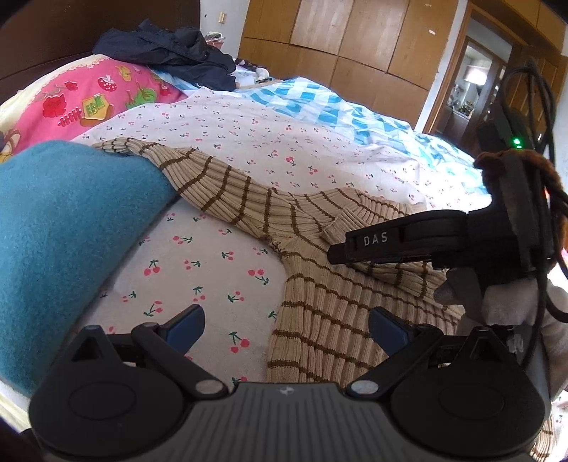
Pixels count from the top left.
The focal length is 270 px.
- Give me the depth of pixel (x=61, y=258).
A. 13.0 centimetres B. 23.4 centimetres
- A
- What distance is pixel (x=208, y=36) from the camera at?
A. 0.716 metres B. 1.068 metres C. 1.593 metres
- B
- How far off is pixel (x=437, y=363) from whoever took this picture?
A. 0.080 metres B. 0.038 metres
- A
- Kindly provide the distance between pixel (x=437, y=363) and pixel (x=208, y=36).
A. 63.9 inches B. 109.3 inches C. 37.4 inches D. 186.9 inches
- A
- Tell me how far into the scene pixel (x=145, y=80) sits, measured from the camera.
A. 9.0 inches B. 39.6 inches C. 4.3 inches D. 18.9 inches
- D
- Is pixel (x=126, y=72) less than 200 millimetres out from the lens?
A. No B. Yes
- A
